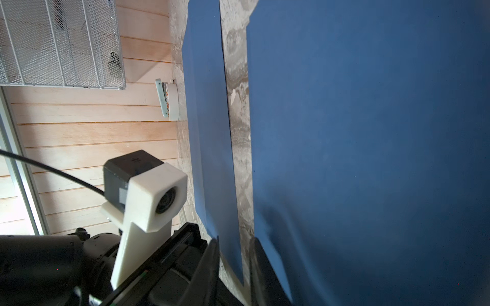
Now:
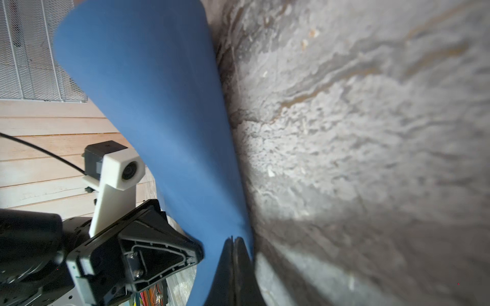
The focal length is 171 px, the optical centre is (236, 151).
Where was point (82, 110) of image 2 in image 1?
[121, 97]
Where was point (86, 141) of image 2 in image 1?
[126, 129]
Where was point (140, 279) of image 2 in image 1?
out of view
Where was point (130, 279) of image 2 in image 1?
out of view
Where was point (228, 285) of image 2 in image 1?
on the gripper
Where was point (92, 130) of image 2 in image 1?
[131, 118]
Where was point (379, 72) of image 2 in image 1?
out of view
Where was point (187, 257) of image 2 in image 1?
out of view
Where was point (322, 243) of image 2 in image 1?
out of view
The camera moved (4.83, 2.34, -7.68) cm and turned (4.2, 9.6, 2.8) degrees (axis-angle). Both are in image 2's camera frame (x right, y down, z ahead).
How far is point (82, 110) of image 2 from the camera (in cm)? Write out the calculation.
Same point in image 1: (121, 97)
Lens distortion: small
With the camera's turn undone = (121, 97) rotated by (-4.2, -9.6, -2.8) degrees = (74, 111)
Shift in x = 74 - 82 = -8 px, too small to triangulate
Depth ~ 56.0 cm
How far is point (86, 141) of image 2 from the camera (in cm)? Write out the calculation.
Same point in image 1: (126, 129)
Lens distortion: small
With the camera's turn undone = (126, 129) rotated by (-4.2, -9.6, -2.8) degrees = (80, 146)
Shift in x = 80 - 86 = -6 px, too small to triangulate
Depth ~ 57.7 cm
